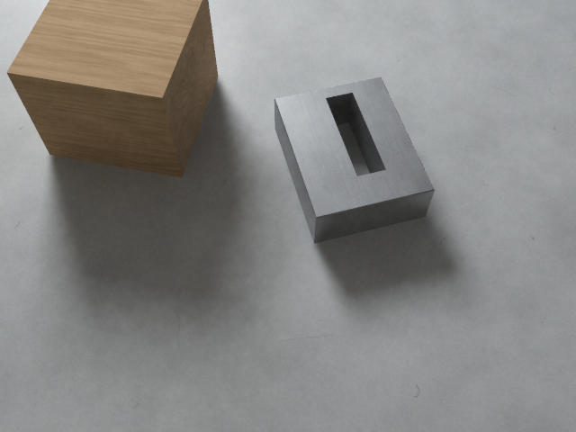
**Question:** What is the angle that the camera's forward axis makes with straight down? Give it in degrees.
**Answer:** 31

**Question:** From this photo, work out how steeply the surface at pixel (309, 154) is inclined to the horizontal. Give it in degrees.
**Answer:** 0

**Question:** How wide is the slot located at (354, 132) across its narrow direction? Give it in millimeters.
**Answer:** 16

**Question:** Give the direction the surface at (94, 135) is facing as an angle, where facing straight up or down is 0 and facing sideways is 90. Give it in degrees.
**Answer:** 90

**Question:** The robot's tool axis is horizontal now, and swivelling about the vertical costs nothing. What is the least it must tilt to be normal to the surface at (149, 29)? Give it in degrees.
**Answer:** 90

